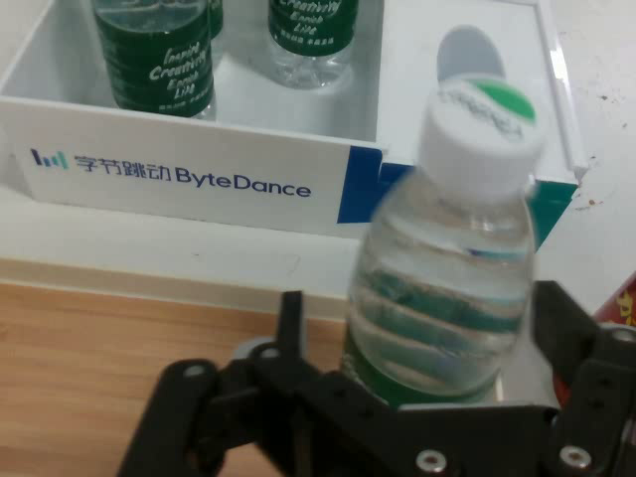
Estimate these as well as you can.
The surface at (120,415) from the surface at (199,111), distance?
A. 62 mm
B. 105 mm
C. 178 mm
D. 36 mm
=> C. 178 mm
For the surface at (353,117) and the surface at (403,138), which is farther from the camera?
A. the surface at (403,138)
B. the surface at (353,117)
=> B. the surface at (353,117)
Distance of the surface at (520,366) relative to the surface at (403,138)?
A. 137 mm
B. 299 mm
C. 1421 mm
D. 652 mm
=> A. 137 mm
